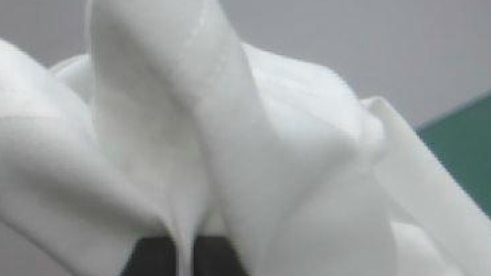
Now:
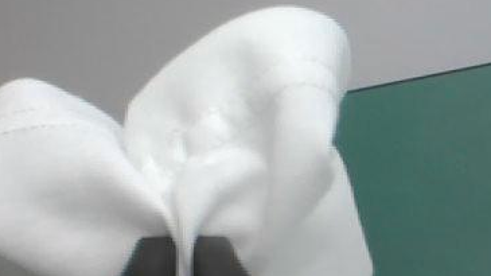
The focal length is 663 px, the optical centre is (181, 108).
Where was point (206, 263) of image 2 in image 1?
on the gripper
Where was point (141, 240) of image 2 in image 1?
moved
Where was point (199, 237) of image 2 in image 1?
moved
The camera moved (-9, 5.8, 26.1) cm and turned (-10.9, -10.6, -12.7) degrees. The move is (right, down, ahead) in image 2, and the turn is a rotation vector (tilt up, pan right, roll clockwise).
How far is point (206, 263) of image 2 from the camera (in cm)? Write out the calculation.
In image 1: it moves with the camera, so can't triangulate
Estimated depth ~ 10.3 cm
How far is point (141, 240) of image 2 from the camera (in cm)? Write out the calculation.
In image 1: it moved, so can't triangulate
Estimated depth ~ 11.3 cm
